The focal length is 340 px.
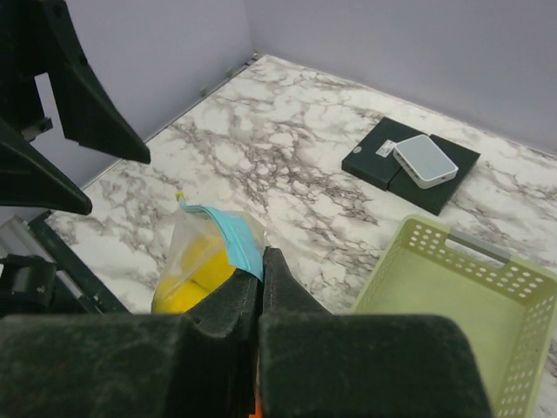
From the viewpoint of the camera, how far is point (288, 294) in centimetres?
9.1

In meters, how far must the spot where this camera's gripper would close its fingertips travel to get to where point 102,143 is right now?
0.186

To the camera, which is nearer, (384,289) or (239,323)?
(239,323)

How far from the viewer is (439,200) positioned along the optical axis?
23.10 inches

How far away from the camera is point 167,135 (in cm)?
81.0

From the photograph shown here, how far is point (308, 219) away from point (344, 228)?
0.217 feet

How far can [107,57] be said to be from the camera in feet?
2.305

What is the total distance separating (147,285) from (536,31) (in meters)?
0.766

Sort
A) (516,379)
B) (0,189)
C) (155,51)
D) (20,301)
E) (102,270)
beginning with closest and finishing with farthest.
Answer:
1. (0,189)
2. (516,379)
3. (20,301)
4. (102,270)
5. (155,51)

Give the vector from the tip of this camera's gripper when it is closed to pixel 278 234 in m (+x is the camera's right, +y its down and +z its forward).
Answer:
(0.002, 0.022, 0.463)

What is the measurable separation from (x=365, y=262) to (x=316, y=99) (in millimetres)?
445

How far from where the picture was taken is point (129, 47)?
72.7cm

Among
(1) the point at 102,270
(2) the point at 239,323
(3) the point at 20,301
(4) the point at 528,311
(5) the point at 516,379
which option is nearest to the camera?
(2) the point at 239,323

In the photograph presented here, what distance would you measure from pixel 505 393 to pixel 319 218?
361mm

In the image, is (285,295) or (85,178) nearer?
(285,295)

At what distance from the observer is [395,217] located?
605mm

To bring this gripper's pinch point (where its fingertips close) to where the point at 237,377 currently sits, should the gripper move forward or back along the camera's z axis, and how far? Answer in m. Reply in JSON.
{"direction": "back", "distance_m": 0.090}

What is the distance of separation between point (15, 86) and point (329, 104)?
26.35 inches

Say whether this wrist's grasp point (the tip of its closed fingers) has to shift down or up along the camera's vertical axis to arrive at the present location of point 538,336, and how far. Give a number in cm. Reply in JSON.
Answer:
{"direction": "down", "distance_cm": 13.2}

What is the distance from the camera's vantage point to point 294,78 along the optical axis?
0.884 metres

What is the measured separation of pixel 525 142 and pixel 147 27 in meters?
0.825

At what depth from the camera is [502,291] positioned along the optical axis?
495 mm

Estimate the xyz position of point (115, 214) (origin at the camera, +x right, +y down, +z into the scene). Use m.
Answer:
(-0.334, 0.006, 0.683)

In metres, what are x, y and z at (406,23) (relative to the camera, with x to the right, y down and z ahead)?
(0.248, -0.375, 0.671)

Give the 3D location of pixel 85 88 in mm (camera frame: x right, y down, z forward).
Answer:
(-137, -86, 236)

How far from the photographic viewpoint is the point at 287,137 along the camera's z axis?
75.7 centimetres

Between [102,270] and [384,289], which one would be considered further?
[102,270]
